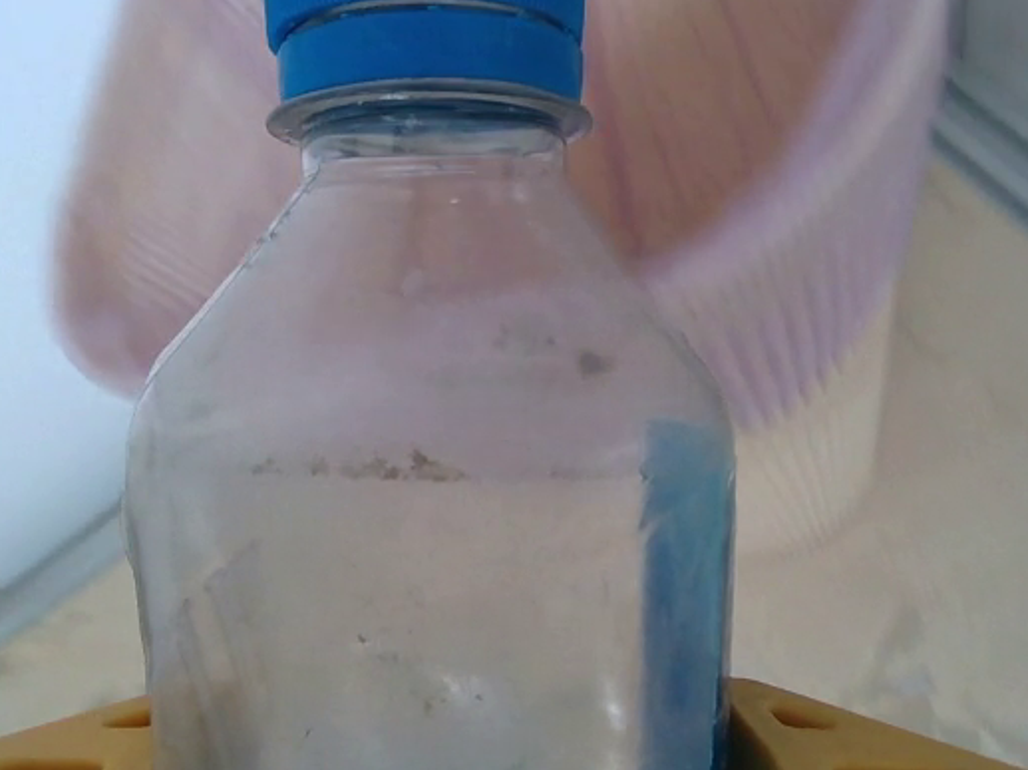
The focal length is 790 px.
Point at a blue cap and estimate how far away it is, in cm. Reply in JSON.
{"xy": [350, 22], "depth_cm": 6.9}
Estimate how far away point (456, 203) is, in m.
0.072
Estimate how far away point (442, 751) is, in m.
0.066
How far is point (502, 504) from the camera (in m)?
0.064
